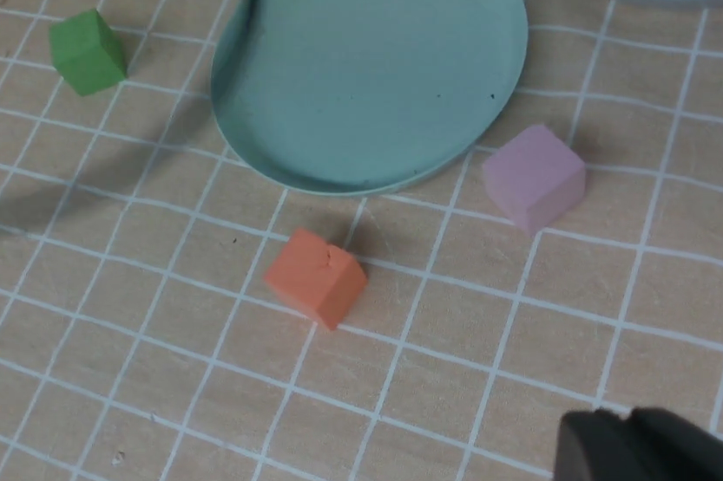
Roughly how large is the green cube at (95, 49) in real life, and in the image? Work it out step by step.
Real span ≈ 4.7 cm
Edges: (55, 66), (119, 40)
Span in the image = √((119 - 55)² + (66 - 40)²) = 69 px
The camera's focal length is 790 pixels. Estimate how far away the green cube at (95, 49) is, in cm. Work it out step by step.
Depth = focal length · real span / span in the image = 790 · 4.7 / 69 = 53.8 cm
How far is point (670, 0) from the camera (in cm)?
41.8
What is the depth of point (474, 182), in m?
0.42
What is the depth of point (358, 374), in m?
0.40
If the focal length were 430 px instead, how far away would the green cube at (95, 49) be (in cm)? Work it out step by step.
Depth = focal length · real span / span in the image = 430 · 4.7 / 69 = 29.3 cm
